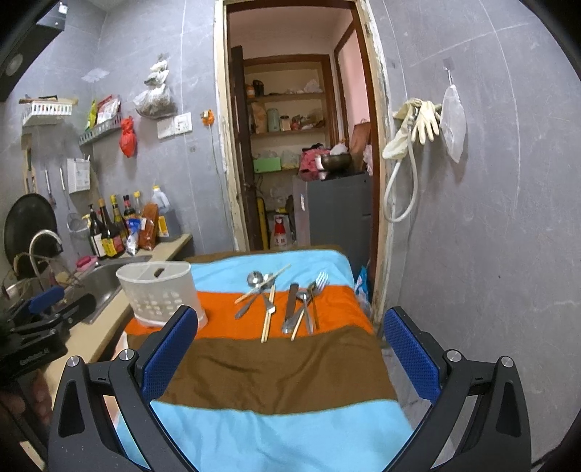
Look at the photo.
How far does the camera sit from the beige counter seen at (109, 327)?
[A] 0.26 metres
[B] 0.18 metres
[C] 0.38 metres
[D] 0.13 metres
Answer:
[C] 0.38 metres
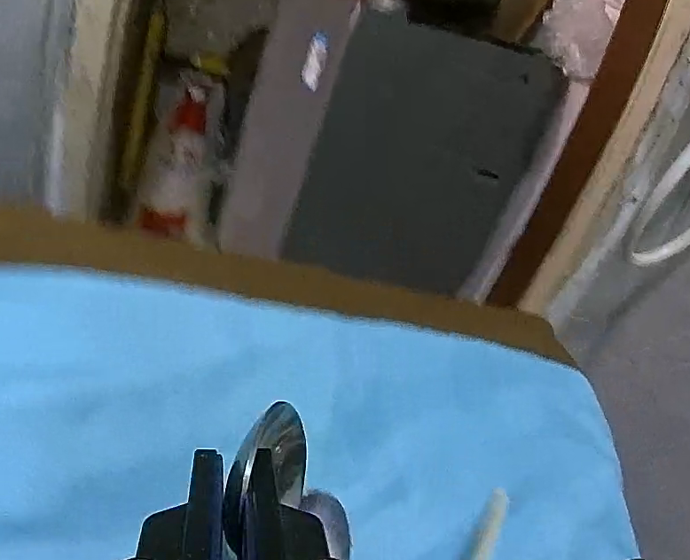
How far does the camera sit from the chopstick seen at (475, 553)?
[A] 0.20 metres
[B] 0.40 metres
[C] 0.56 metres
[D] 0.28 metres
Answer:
[A] 0.20 metres
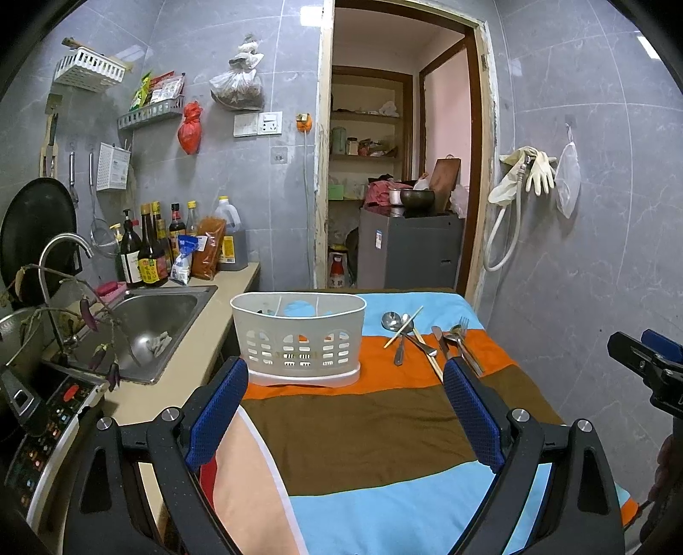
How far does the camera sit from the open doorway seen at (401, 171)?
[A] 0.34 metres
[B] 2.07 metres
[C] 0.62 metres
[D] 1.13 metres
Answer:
[B] 2.07 metres
